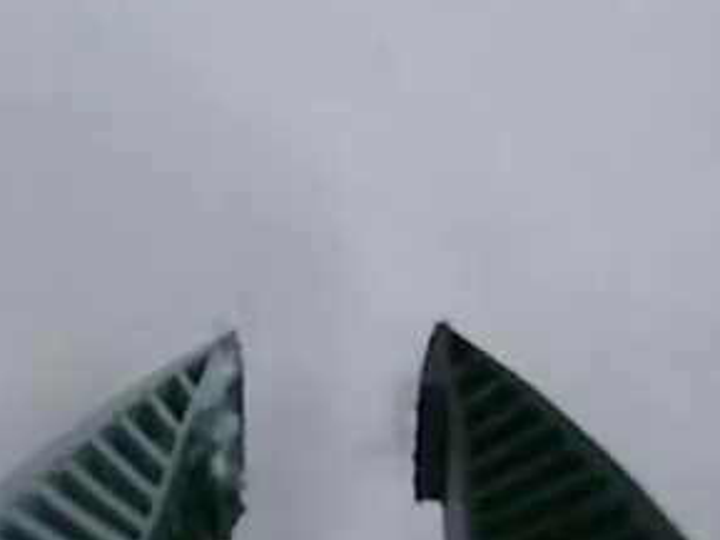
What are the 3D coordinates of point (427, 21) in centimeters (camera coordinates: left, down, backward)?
(-0.9, -3.3, -14.8)

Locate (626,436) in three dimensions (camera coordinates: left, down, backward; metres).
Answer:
(-0.035, 0.022, -0.153)

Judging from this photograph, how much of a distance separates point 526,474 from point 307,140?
0.202ft

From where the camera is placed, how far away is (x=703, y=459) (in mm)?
154

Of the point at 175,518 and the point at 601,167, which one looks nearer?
the point at 175,518

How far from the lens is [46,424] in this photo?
15.4 cm

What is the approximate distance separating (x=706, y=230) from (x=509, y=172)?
0.027 metres

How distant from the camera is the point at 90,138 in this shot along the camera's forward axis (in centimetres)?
15.0

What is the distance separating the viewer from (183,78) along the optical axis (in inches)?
5.88

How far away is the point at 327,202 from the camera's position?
15.1 cm

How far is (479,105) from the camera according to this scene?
0.149 meters

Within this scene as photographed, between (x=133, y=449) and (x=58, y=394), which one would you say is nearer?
(x=133, y=449)

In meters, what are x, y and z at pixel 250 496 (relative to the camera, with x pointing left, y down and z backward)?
(0.015, 0.031, -0.155)

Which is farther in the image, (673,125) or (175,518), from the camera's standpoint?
(673,125)

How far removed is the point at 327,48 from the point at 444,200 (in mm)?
26

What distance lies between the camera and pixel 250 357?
153mm

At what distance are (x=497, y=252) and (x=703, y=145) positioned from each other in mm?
30

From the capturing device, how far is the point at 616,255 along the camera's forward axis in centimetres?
15.1

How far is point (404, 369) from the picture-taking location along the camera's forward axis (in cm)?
15.3

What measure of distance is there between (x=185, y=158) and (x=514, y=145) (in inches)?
1.74

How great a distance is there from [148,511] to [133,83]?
0.221 ft
